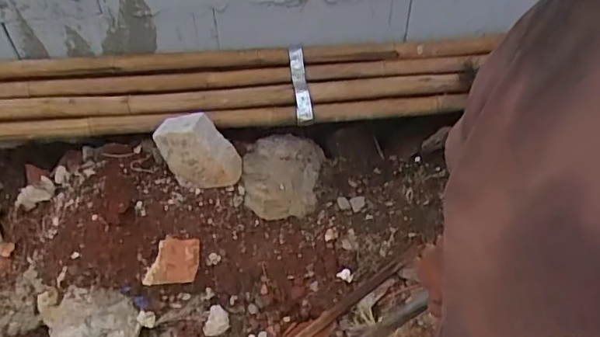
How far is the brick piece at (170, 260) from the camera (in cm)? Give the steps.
Edge pixels: (147, 269), (198, 268)
Real size ≈ 14.0 cm
Size in pixels = √((198 - 147)² + (269 - 268)²) = 51 px
Focal length ≈ 520 px
Depth = focal length · real size / size in pixels = 520 · 14.0 / 51 = 142.7 cm
